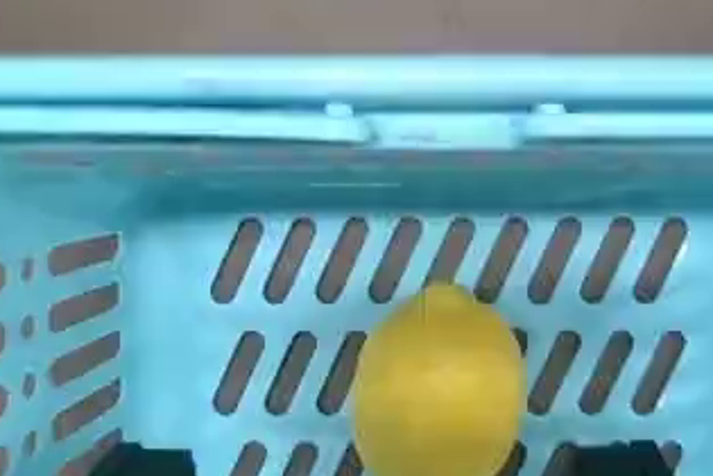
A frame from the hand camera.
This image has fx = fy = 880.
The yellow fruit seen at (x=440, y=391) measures 7.2 centimeters across.
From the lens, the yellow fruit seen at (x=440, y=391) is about 30.6 centimeters away.
